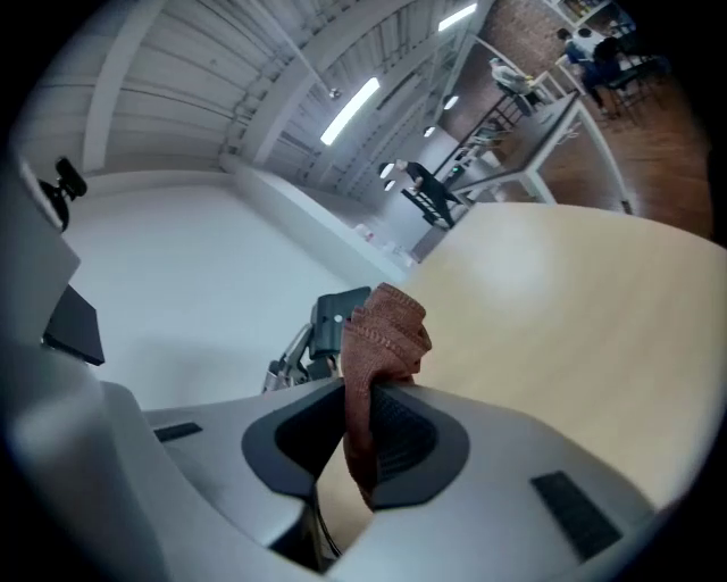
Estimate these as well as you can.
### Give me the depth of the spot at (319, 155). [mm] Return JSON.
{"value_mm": 2977}

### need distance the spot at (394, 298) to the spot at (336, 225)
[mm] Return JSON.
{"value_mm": 1723}

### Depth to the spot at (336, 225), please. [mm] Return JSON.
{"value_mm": 1669}

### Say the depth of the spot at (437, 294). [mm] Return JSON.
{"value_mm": 538}

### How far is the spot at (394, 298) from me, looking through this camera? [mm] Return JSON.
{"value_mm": 104}

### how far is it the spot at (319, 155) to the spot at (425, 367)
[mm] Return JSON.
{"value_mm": 4114}

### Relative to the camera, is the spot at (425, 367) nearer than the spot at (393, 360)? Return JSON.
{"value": false}

